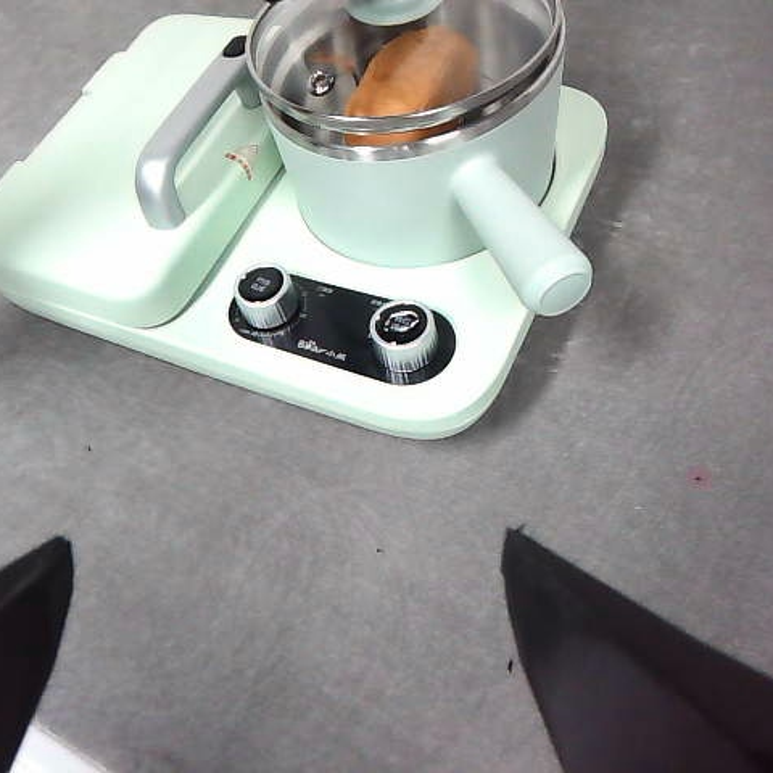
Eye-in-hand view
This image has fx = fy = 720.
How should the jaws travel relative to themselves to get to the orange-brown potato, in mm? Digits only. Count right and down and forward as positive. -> [+69, -86, +300]
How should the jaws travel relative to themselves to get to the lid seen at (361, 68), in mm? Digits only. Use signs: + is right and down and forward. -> [+39, -88, +314]
